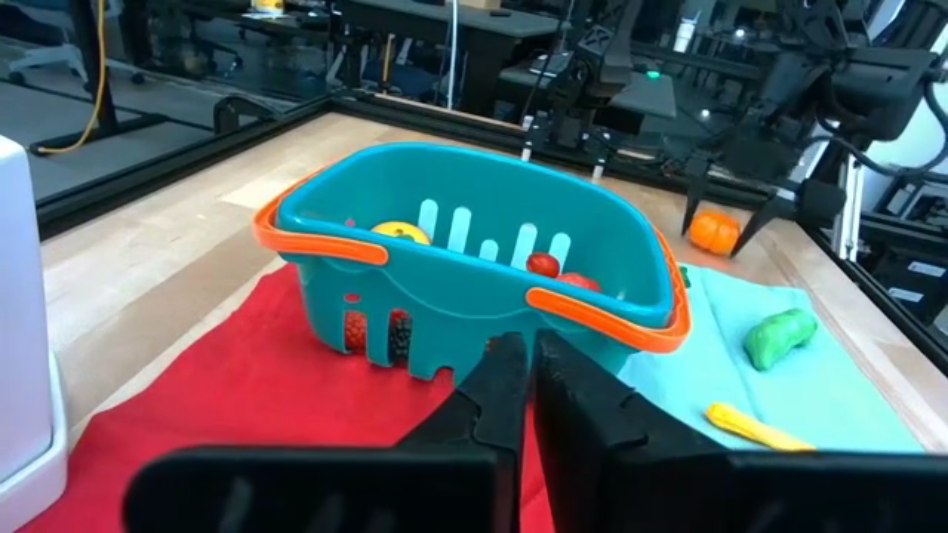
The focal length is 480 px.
<question>In the wrist camera, up or down from the end effector centerline, how far is the light-teal cloth at (815, 397)? Roughly is fine.</question>
<answer>You need 15 cm down.</answer>
<question>For alignment with the red cloth at (258, 387), how much vertical motion in the tool frame does the gripper need? Roughly is fine.</question>
<answer>You need 10 cm down.</answer>
<question>Say the depth of the light-teal cloth at (815, 397). Roughly is fine.</question>
<answer>Looks like 35 cm.</answer>
